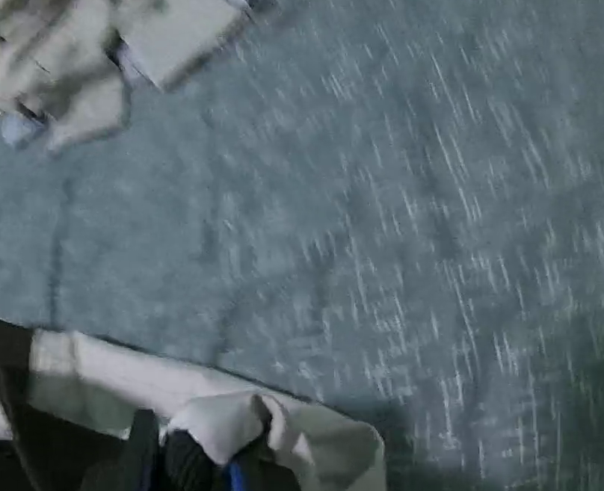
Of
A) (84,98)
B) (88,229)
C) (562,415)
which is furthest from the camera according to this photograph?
(84,98)

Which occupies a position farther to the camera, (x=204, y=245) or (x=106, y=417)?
(x=204, y=245)

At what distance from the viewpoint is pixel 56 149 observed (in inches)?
12.47

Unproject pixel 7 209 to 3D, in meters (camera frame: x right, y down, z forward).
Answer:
(-0.228, -0.035, 0.311)

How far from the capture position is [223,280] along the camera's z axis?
0.685 ft

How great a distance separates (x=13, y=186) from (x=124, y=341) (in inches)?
8.10

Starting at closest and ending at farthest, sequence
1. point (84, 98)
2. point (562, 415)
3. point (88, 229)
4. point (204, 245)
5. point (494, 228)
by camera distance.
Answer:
point (562, 415) < point (494, 228) < point (204, 245) < point (88, 229) < point (84, 98)

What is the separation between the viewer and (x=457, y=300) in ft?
0.552

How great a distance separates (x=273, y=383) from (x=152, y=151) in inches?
6.49

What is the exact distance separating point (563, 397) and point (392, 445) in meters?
0.066

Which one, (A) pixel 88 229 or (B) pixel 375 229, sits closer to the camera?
(B) pixel 375 229

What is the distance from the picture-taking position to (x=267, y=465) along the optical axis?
0.298ft

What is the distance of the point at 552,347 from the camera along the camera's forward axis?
148 mm

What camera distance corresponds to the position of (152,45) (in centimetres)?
29.7

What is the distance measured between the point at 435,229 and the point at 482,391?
6.6 centimetres

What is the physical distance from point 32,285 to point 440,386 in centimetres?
24.7

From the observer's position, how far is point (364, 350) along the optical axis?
17.3cm

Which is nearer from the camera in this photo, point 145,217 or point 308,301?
point 308,301

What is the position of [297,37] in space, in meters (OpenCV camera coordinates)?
(0.003, -0.128, 0.265)

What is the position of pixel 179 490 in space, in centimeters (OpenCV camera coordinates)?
(-2.4, 5.2, 8.6)

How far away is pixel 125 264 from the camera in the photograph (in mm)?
237

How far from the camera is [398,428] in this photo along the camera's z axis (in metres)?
0.155

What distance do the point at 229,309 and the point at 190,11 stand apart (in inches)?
8.83
